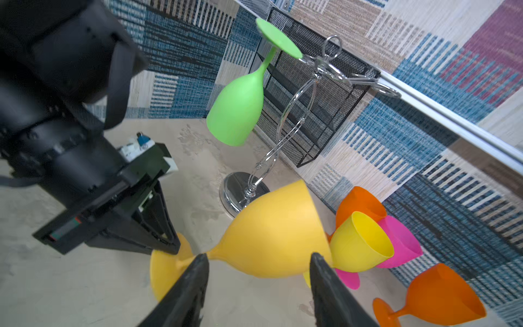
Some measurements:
Find the gripper displacement, left-right and up-down in the camera view, that aligns it with the orange cup at (442,301). In cm, please. Number only. Count left and down as positive.
=> -32.2, 26.2
